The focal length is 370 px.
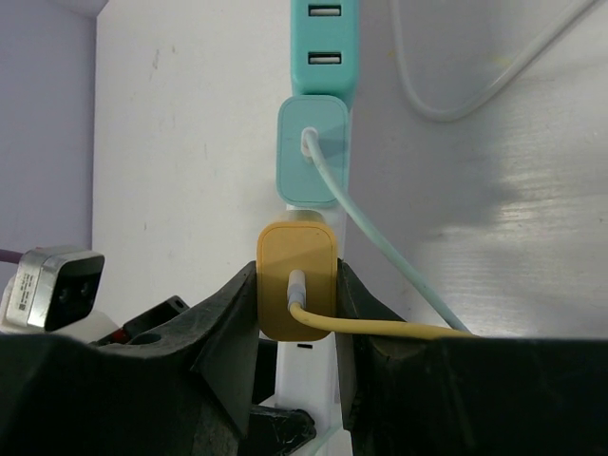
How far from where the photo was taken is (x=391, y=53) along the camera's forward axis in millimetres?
237

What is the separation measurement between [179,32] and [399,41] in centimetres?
32.1

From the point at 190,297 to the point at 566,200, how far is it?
1.149ft

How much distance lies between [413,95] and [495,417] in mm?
222

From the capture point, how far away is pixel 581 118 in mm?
167

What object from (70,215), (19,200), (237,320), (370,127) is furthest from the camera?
(70,215)

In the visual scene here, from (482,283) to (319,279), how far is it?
0.356ft

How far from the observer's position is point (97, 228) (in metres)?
0.626

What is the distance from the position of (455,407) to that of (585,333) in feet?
0.569

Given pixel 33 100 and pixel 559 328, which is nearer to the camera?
pixel 559 328

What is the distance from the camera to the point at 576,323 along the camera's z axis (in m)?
0.165

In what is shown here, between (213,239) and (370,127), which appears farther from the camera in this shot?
(213,239)

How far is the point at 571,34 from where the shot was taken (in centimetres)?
17.0

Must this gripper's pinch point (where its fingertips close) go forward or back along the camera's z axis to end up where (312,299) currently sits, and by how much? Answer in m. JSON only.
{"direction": "back", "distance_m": 0.046}

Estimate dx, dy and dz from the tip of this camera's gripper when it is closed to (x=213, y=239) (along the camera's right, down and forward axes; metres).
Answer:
(-0.093, -0.005, 0.225)

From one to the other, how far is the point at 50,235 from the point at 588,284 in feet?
2.330

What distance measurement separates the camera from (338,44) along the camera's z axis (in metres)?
0.136

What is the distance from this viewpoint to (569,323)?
0.548 ft

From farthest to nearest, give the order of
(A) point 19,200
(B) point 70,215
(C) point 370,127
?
(B) point 70,215 → (A) point 19,200 → (C) point 370,127

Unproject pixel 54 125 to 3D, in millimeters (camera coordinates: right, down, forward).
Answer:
(-434, -169, 623)

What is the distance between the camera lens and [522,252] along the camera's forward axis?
0.181m

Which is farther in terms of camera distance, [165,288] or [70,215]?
[70,215]

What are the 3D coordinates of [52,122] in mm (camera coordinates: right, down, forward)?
(-436, -175, 621)

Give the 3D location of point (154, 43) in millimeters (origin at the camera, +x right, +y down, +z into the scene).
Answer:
(-208, -242, 490)

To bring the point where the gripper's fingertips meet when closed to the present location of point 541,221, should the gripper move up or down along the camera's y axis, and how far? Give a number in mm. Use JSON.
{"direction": "up", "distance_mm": 20}

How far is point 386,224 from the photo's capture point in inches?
9.28

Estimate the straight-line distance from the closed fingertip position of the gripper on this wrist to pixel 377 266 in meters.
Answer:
0.102
